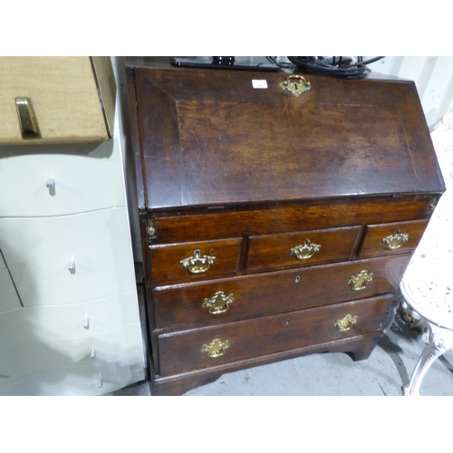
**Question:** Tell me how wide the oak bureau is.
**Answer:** 95 cm

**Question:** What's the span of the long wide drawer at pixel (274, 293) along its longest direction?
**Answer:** 84 cm

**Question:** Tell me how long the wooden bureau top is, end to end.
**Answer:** 86 cm

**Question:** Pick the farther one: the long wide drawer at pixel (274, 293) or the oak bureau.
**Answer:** the long wide drawer

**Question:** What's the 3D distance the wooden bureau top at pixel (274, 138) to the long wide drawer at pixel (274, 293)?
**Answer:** 51 cm

